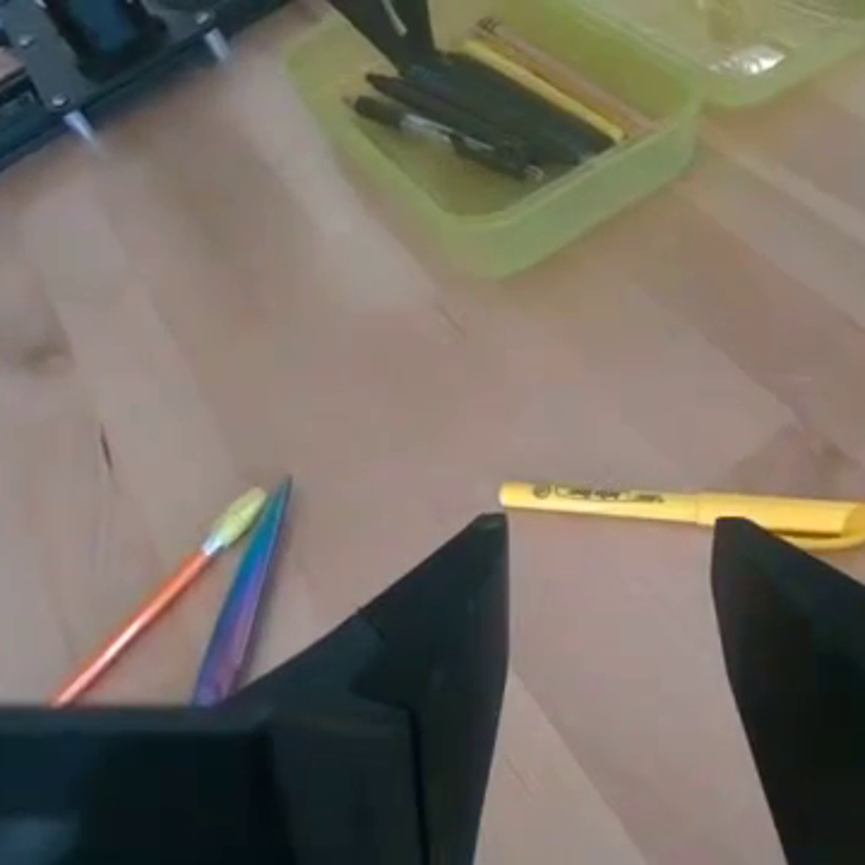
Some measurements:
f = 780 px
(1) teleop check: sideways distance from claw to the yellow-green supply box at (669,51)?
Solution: 0.055 m right
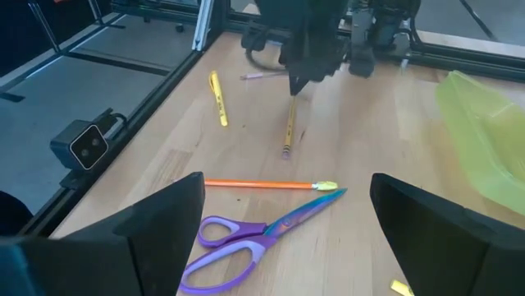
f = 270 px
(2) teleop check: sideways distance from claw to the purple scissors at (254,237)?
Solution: 0.018 m left
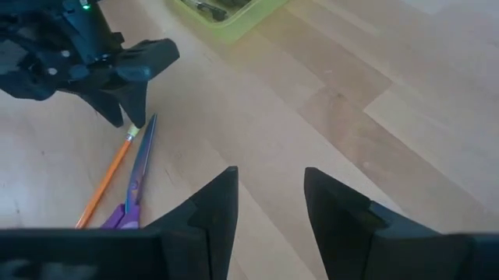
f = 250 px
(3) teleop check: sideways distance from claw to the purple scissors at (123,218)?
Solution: 0.140 m left
